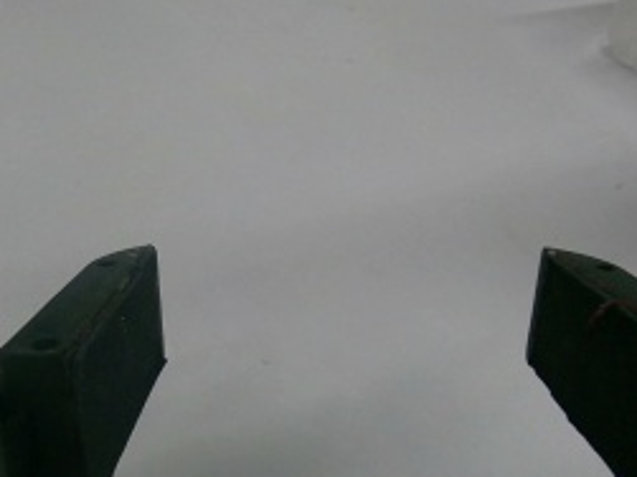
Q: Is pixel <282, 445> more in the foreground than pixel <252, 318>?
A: Yes
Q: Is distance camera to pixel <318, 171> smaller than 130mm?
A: No
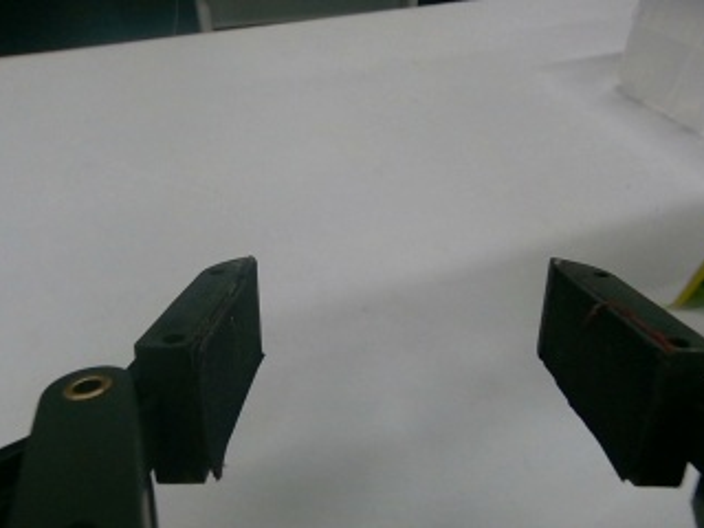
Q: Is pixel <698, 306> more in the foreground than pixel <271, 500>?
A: No
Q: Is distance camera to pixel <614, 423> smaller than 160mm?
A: Yes
